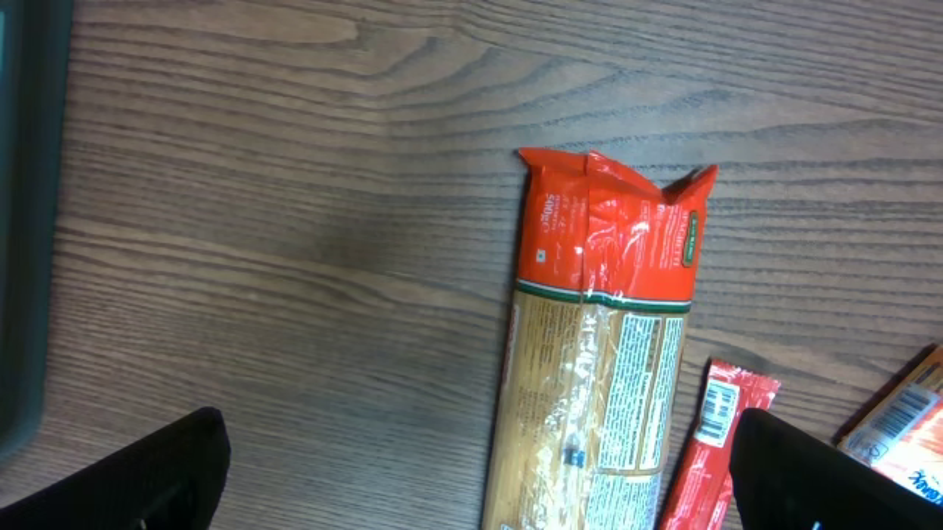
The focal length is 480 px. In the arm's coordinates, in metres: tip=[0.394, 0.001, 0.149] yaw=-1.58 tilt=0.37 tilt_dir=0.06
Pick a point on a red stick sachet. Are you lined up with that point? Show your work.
Red stick sachet: pixel (741, 390)
Going straight down, the gripper lands at: (479, 304)
Gap right in the picture ≈ 0.134 m
Gap up in the picture ≈ -0.042 m
Picture right, in the arm's axes = (cos(yaw), sin(yaw)) = (cos(-1.58), sin(-1.58)) = (-0.009, -1.000)
Picture up, in the arm's axes = (-sin(yaw), cos(yaw)) = (1.000, -0.009)
Move = gap right · picture right + gap up · picture up = 0.134 · (-0.009, -1.000) + (-0.042) · (1.000, -0.009) = (-0.043, -0.134) m
Target = tip + move = (0.394, 0.001) + (-0.043, -0.134) = (0.351, -0.133) m
Length of the move = √((-0.043)² + (-0.134)²) = 0.141 m
Lined up (within 0.02 m)? 0.141 ≥ 0.02, so no
